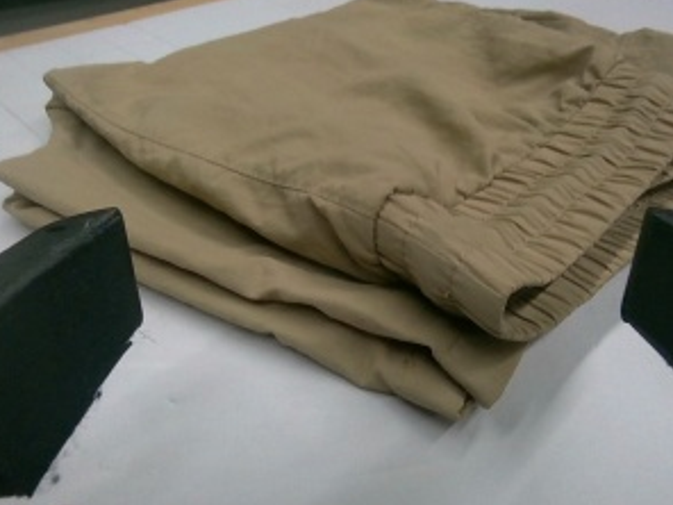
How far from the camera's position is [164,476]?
0.131m

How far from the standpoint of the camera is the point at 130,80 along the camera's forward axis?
0.267m

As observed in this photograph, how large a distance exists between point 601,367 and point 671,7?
47.9 cm

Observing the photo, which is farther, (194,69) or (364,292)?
(194,69)

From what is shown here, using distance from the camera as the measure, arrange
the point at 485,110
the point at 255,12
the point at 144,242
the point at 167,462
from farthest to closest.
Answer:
1. the point at 255,12
2. the point at 485,110
3. the point at 144,242
4. the point at 167,462

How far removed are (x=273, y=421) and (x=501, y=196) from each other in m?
0.117

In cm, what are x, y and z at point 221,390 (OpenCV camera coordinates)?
(-3.5, 4.2, 15.1)

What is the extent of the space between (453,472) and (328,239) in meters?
0.079

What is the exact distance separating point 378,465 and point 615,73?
21.8 cm

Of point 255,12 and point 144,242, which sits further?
point 255,12

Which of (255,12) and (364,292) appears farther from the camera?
(255,12)

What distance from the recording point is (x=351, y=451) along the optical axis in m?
0.136

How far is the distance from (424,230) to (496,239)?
27 mm

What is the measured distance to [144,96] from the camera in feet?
0.821

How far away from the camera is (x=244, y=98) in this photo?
25.0 centimetres

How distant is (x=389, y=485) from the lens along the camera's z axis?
129 millimetres

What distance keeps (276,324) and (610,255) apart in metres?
0.120

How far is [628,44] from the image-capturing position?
0.258 m

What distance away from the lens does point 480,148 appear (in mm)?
212

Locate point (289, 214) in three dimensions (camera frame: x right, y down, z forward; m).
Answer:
(-0.016, -0.013, 0.170)

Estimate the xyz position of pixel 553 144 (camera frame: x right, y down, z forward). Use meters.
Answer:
(0.095, -0.047, 0.211)

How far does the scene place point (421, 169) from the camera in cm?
19.0

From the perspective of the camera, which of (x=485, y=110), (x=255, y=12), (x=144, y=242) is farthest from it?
(x=255, y=12)
